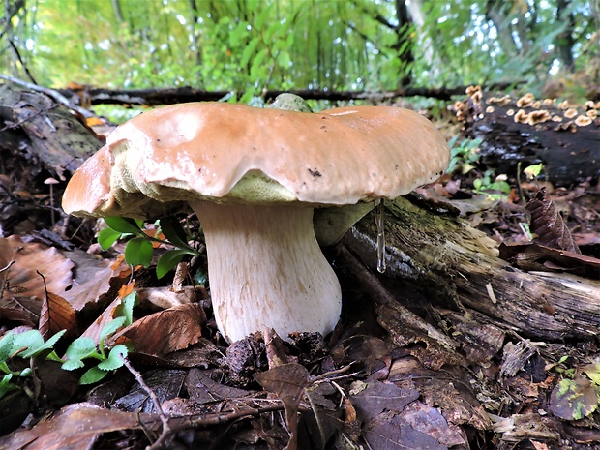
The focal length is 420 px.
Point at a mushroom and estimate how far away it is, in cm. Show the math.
Pixel: (260, 193)
Endpoints: (63, 198), (446, 166)
Size in pixels = √((446 − 63)² + (198 − 166)²) = 384 px
Physical size ≈ 14.8 cm
Depth = focal length × physical size / size in pixels = 420 × 14.8 / 384 = 16.2 cm
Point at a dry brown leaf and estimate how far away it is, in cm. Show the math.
Pixel: (165, 330)
Endpoints: (115, 343), (205, 318)
Size in pixels = √((205 − 115)² + (343 − 318)²) = 93 px
Physical size ≈ 4.4 cm
Depth = focal length × physical size / size in pixels = 420 × 4.4 / 93 = 19.9 cm
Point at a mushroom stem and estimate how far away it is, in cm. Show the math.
Pixel: (266, 269)
Endpoints: (202, 201), (326, 333)
Size in pixels = √((326 − 202)² + (333 − 201)²) = 181 px
Physical size ≈ 8.8 cm
Depth = focal length × physical size / size in pixels = 420 × 8.8 / 181 = 20.4 cm
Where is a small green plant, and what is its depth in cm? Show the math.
Pixel: (146, 241)
Endpoints: (100, 231), (197, 254)
Size in pixels = √((197 − 100)² + (254 − 231)²) = 100 px
Physical size ≈ 5.7 cm
Depth = focal length × physical size / size in pixels = 420 × 5.7 / 100 = 23.9 cm
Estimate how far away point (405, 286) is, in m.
0.246
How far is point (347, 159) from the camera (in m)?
0.150
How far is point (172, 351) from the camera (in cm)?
19.7
